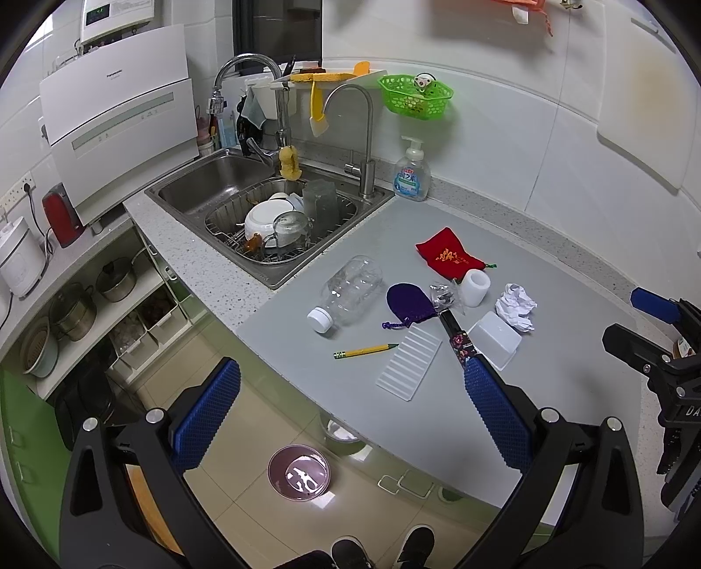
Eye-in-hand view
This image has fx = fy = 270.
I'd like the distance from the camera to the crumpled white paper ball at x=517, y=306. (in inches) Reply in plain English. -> The crumpled white paper ball at x=517, y=306 sits 14.2 in from the camera.
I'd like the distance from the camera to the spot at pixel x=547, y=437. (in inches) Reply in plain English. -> The spot at pixel x=547, y=437 sits 2.1 in from the camera.
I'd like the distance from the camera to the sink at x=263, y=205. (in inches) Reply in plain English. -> The sink at x=263, y=205 sits 24.9 in from the camera.
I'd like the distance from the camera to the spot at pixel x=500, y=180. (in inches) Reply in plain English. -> The spot at pixel x=500, y=180 sits 19.8 in from the camera.
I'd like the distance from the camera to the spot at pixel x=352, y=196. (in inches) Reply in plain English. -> The spot at pixel x=352, y=196 sits 25.0 in from the camera.
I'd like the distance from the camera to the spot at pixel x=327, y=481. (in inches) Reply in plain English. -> The spot at pixel x=327, y=481 sits 29.2 in from the camera.
